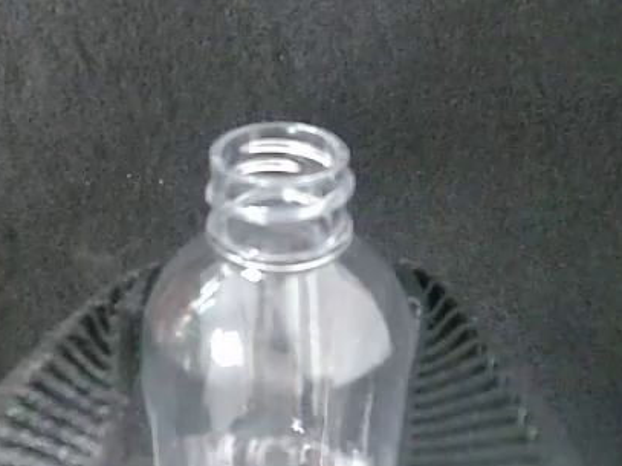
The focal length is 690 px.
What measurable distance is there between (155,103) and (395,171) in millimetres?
65

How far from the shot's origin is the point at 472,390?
10.0 cm

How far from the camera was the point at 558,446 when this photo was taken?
9.0cm

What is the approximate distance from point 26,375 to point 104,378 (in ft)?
0.04

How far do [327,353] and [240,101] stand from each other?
91mm

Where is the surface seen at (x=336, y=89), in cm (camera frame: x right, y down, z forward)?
(0.7, -3.7, 17.6)

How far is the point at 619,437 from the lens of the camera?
184mm

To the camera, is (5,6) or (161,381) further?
(5,6)

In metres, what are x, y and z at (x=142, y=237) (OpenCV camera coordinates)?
(-0.044, 0.001, 0.180)

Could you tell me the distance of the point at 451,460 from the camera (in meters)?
0.09

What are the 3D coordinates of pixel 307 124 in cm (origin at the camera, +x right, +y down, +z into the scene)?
(-0.1, -2.8, 17.7)

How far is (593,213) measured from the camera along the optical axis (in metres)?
0.18

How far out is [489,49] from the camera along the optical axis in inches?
6.89

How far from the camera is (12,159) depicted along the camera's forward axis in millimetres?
179

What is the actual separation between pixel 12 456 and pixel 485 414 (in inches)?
2.41

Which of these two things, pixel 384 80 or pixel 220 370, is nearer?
pixel 220 370

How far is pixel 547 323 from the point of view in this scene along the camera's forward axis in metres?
0.18

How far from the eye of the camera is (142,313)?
11.4 cm

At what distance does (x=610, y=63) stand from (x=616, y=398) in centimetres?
8.4

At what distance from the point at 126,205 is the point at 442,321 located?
9.9 centimetres
